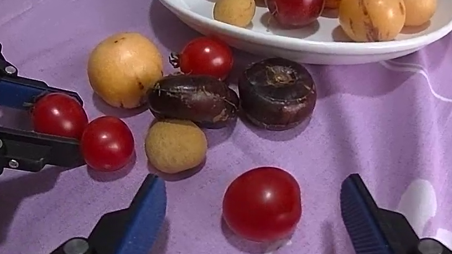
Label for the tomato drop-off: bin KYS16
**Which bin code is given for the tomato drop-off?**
The tomato drop-off is bin KYS16.

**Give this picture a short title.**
Produce on a Purple Cloth

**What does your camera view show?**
Red tomatoes and other round produce lie on a purple cloth near a white dish, with gripper fingers reaching in.

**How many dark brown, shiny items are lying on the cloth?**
Two

